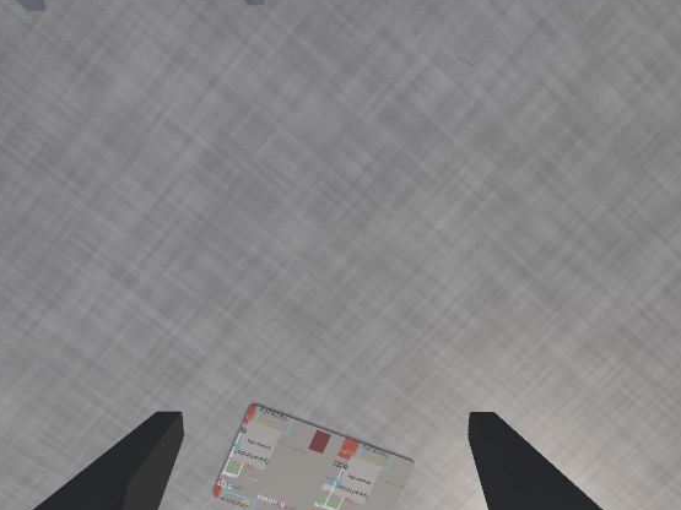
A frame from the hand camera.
The card @ column 311, row 476 is at a depth of 10.1 inches.
In camera coordinates, the spot at pixel column 410, row 71 has a depth of 8.3 inches.
Measured from the camera, the spot at pixel column 571, row 120 is 8.6 inches away.
From the lens, the spot at pixel column 199, row 244 is about 9.0 inches away.
The card @ column 311, row 476 lies at a distance from the spot at pixel column 410, row 71 of about 7.6 inches.
The distance from the camera to the spot at pixel column 34, row 313 comes out to 9.2 inches.
The scene depth at the spot at pixel column 192, row 61 is 8.2 inches.
